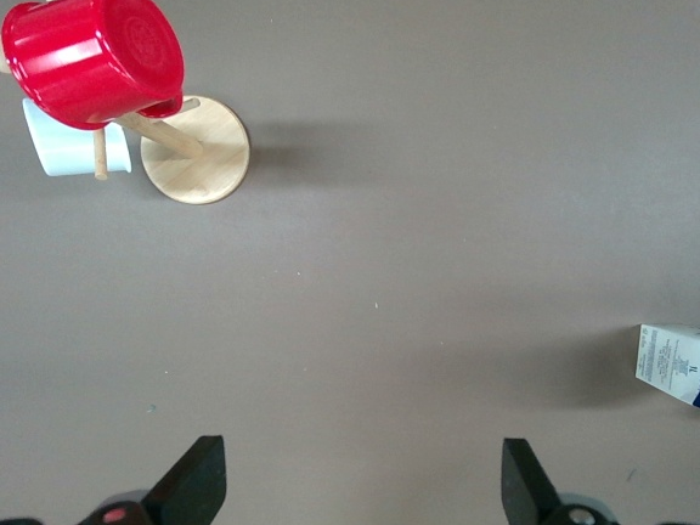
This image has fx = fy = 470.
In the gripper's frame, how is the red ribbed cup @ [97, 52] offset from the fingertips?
left: 15.5 cm, up: 18.5 cm, forward: 11.3 cm

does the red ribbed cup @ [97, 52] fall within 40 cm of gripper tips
yes

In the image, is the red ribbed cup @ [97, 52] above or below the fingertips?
above

